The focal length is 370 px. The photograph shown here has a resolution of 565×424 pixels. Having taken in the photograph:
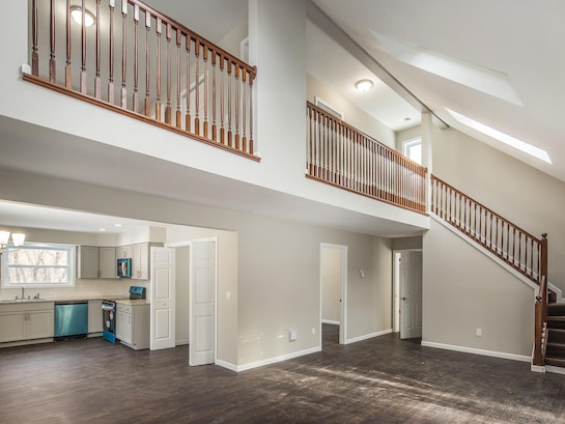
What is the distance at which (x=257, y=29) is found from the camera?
4.11 meters

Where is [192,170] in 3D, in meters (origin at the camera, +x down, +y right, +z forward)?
(-0.38, -0.81, 3.41)

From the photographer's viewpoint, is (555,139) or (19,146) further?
(555,139)

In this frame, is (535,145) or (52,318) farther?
(52,318)

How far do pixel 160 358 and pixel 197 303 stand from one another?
1.34 m

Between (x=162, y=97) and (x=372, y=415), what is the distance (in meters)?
6.72

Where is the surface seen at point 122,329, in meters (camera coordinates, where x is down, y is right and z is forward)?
(2.39, -3.25, 7.73)

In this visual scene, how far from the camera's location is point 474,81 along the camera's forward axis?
157 inches

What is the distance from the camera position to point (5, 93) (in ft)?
7.43

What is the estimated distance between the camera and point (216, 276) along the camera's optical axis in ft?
19.9

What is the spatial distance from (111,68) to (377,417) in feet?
13.6

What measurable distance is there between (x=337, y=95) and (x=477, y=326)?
17.5 ft

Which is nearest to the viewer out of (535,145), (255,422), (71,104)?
(71,104)

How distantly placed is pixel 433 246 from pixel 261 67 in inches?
206

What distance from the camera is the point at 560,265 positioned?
22.9 ft

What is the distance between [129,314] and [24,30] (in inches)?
243

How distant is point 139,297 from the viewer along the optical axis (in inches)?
329

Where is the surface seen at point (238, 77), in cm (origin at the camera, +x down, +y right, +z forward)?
(-139, -44, 386)

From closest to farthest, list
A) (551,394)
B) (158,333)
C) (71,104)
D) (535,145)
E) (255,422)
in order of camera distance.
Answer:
(71,104) → (255,422) → (551,394) → (535,145) → (158,333)

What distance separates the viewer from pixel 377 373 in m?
5.42

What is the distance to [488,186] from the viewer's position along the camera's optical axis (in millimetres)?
8014

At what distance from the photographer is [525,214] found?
7.49m

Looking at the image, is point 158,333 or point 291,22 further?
point 158,333
